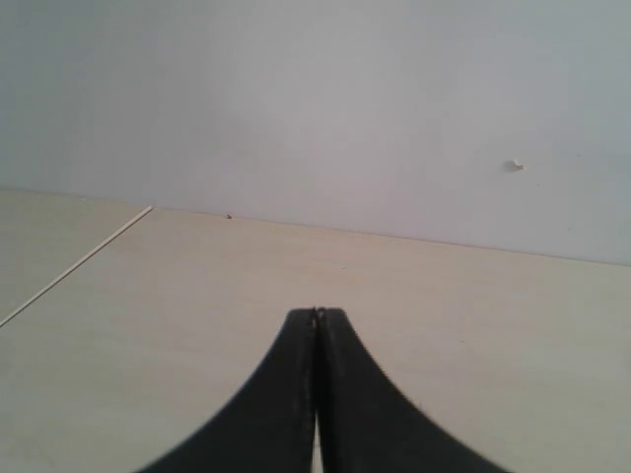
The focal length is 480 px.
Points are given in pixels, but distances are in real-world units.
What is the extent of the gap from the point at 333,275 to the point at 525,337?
8.63 inches

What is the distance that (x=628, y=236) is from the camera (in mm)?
621

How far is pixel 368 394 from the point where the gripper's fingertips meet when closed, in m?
0.042

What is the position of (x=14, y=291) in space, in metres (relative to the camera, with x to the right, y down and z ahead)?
(-0.326, 0.084, 0.534)

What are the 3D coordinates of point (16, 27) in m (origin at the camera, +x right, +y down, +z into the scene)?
(-0.403, -0.254, 0.663)

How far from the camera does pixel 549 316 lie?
53.4cm

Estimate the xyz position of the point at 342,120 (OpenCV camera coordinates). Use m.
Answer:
(0.037, -0.121, 0.628)

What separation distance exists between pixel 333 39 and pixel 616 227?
42.5 cm

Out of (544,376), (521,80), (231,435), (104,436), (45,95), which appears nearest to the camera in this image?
(231,435)

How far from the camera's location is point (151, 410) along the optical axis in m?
0.388

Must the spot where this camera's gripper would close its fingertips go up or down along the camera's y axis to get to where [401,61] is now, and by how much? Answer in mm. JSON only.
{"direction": "up", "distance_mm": 213}

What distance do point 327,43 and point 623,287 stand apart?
0.467m

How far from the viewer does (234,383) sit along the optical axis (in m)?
0.419

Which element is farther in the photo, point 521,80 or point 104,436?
point 521,80

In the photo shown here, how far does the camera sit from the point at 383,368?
17.50 inches

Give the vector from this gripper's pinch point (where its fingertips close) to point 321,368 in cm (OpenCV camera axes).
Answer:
(0.0, -0.2, -2.5)

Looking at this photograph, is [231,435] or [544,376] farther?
[544,376]

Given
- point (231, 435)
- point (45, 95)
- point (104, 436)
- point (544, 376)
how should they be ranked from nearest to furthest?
point (231, 435) → point (104, 436) → point (544, 376) → point (45, 95)

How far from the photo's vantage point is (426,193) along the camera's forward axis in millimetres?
652

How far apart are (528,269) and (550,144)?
16.2cm

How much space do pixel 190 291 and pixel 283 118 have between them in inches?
10.02

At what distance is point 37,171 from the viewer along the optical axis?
2.550 feet

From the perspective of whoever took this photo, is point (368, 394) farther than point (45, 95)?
No

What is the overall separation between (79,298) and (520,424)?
44.4 centimetres

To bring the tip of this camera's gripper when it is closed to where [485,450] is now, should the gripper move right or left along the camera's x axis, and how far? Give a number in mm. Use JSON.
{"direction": "right", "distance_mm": 126}

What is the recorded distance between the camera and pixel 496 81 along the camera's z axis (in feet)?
1.851

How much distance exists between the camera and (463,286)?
1.912 feet
